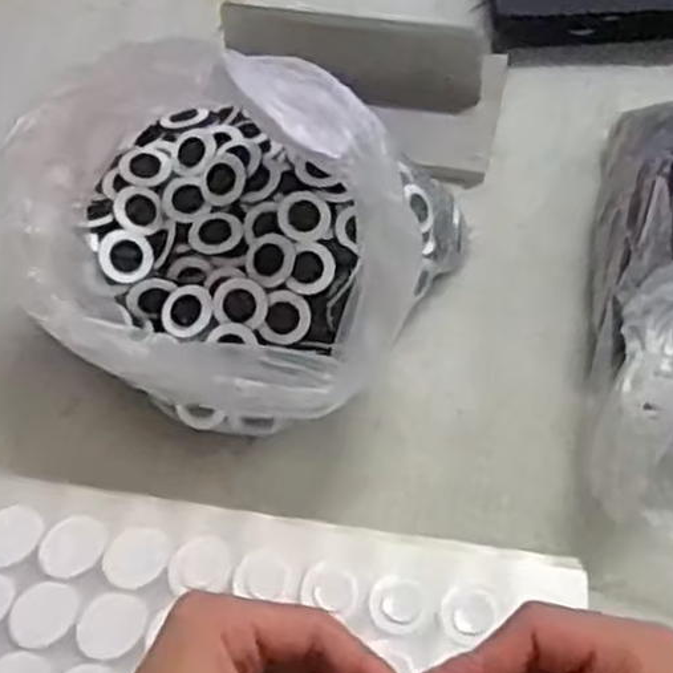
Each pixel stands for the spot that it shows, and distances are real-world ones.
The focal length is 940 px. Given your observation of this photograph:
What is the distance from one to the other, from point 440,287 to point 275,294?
0.114 metres

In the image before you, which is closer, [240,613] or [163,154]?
[240,613]

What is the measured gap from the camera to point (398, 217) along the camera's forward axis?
39.3 cm

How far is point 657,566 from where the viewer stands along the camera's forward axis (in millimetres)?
427

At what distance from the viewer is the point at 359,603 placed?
0.403 meters

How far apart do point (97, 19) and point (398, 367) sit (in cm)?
36.9

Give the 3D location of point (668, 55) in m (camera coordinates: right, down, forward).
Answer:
(0.236, -0.200, 0.642)

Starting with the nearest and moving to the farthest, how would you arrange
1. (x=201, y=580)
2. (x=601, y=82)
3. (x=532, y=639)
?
1. (x=532, y=639)
2. (x=201, y=580)
3. (x=601, y=82)

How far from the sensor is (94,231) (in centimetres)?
47.6

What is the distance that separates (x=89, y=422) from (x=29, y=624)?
0.401 feet

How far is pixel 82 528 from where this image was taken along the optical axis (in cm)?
42.6

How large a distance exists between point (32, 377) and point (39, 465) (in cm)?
5.0

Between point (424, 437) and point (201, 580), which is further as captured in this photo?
point (424, 437)

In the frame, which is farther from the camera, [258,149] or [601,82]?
[601,82]

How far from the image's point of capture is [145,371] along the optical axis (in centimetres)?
45.5

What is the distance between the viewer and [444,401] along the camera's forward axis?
495 mm

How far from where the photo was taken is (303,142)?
1.315 ft

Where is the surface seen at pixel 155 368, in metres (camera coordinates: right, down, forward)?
(-0.084, 0.014, 0.455)

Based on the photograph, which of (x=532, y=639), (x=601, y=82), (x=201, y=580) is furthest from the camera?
(x=601, y=82)

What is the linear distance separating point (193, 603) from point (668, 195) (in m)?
0.308

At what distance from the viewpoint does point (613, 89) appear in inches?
24.44

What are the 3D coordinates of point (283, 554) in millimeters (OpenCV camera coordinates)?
(-22, 93, 419)

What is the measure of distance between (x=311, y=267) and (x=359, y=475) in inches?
4.23
